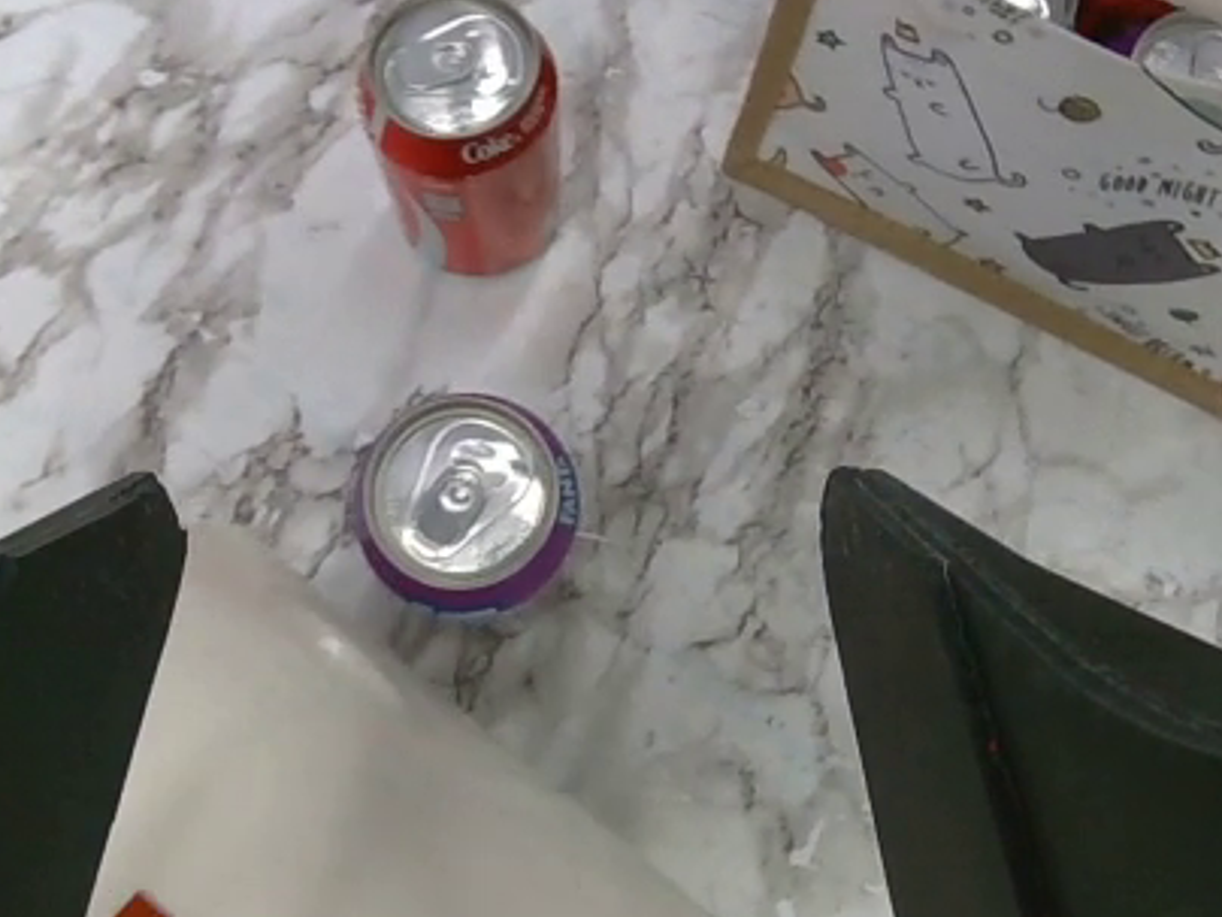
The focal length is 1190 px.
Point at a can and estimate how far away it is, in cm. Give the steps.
Position in the image: (461, 74)
Edges: (370, 131), (555, 131)
Apparent span = 555 - 370 = 185 px
Physical span: about 5.8 cm
Distance = focal length * physical span / apparent span = 1190 * 5.8 / 185 = 37.3 cm
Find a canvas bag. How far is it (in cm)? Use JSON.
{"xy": [1214, 240], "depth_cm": 37.0}
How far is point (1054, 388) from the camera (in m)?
0.45
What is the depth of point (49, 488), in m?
0.45
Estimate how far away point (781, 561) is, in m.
0.43
